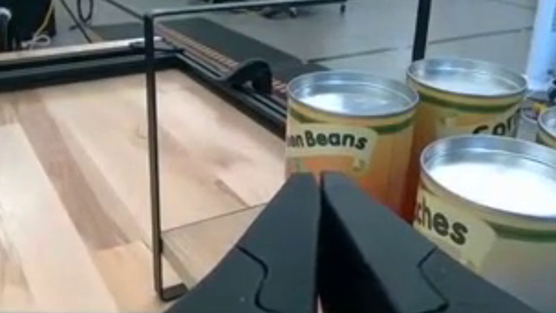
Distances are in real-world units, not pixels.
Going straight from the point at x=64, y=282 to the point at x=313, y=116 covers 19.8 cm.
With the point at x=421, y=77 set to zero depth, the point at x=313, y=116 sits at -4.4 cm.
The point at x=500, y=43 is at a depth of 392.1 cm.
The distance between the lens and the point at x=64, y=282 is 37.5 cm.
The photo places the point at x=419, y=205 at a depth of 24.4 cm.
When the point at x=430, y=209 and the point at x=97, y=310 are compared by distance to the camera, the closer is the point at x=430, y=209.
